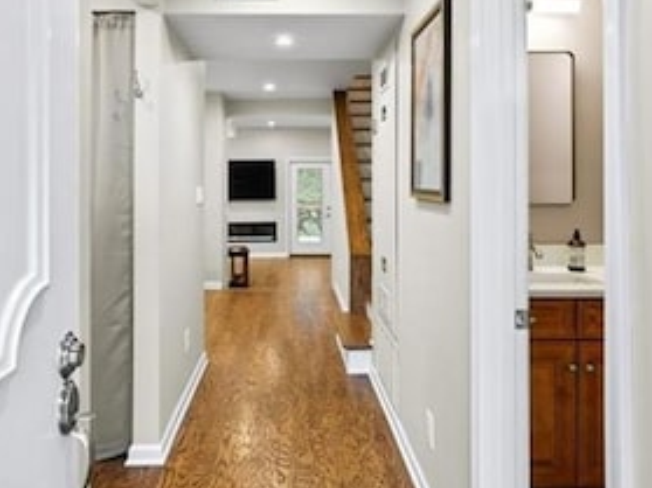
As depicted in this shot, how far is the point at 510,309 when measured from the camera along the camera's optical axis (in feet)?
6.10

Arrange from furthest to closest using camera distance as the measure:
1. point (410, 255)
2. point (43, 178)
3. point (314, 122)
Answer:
point (314, 122) → point (410, 255) → point (43, 178)

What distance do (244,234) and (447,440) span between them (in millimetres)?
8307

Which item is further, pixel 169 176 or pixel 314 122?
pixel 314 122

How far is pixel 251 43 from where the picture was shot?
3486mm

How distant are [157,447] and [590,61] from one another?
268 cm

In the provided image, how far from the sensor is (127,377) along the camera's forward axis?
119 inches

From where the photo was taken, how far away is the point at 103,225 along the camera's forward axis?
9.57ft

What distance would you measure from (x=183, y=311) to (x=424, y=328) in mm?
1491

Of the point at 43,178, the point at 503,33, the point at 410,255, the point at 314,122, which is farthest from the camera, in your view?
the point at 314,122

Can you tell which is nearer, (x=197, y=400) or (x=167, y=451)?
(x=167, y=451)

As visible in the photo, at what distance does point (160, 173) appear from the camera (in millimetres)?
2949

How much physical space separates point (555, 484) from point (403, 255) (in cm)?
114

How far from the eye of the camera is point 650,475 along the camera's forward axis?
1048mm

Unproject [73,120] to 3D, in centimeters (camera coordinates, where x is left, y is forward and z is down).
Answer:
(45, 108, -22)

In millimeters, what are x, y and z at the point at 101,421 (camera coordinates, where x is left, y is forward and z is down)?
(1045, 3013, 806)

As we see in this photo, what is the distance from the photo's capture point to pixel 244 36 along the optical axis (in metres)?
3.33

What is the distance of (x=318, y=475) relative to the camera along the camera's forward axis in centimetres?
290

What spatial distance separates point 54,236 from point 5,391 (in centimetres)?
25

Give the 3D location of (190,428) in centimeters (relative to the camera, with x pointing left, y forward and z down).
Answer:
(71, 339, 93)

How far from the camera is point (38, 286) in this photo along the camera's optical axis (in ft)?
3.01

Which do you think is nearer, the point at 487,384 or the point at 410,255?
the point at 487,384

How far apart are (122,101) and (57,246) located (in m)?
2.05
